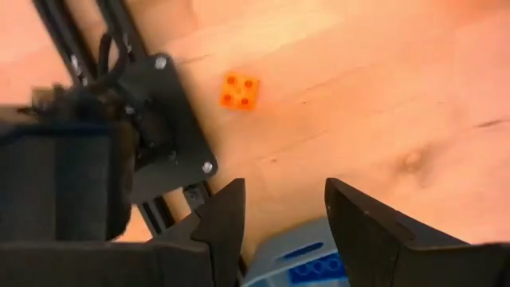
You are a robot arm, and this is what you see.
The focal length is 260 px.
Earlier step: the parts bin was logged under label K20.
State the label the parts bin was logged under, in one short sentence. The parts bin was logged under label K20.
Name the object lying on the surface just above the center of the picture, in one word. Brick
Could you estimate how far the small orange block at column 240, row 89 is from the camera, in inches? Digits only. 9.9
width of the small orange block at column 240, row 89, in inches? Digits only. 1.5
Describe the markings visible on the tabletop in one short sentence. The tabletop has a light wood grain with a darker knot on the right.
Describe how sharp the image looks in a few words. Soft and slightly blurry
